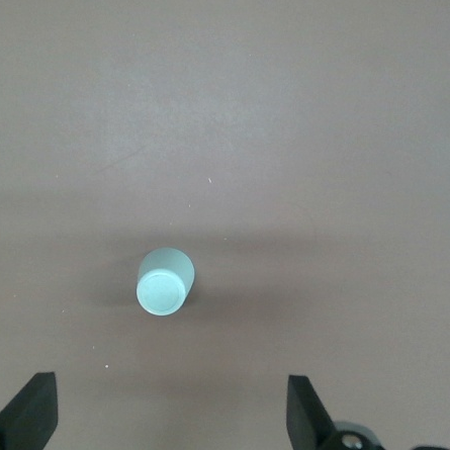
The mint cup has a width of 0.07 meters.
